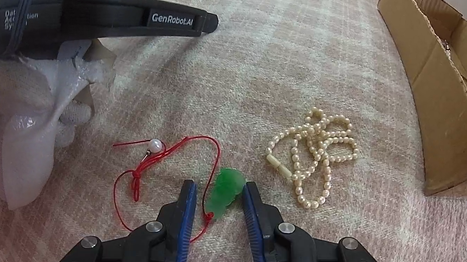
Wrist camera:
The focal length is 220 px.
1. Ignore everything else; how wide is the green pendant near (x=226, y=193)? No need to be exact.
About 15 millimeters.
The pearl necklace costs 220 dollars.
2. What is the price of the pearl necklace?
220 dollars
3. Camera distance of the green pendant near (x=226, y=193)? No need to be exact.
Around 115 millimeters.
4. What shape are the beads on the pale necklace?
The beads are small and roundish.
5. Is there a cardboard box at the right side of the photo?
Yes, there is.
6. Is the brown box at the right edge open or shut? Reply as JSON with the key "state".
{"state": "open"}
